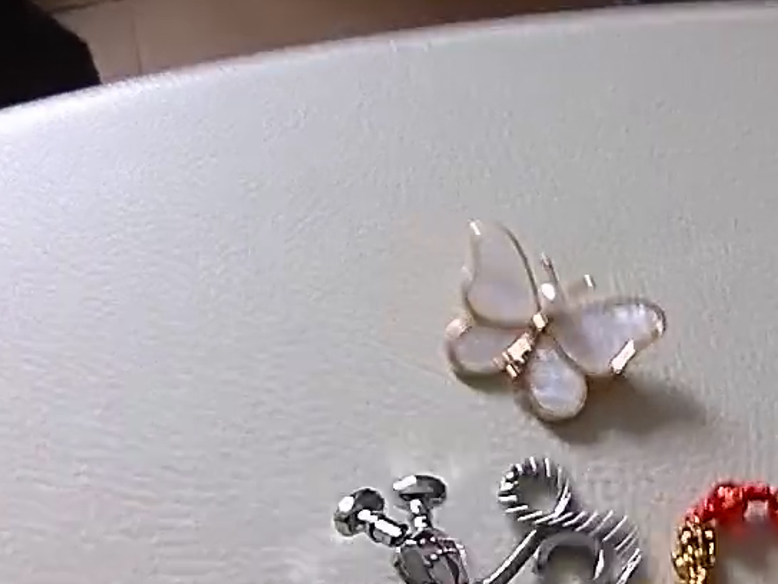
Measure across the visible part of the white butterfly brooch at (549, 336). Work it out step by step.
Real size ≈ 3.3 cm
Edge pixels: (462, 292), (620, 373)
Size in pixels = √((620 − 462)² + (373 − 292)²) = 178 px
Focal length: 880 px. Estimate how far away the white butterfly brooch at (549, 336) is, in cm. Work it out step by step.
Depth = focal length × real size / size in pixels = 880 × 3.3 / 178 = 16.3 cm
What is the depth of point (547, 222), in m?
0.179
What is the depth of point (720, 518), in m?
0.149
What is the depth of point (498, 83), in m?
0.199
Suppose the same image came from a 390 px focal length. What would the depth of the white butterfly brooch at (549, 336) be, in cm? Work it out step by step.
Depth = focal length × real size / size in pixels = 390 × 3.3 / 178 = 7.2 cm
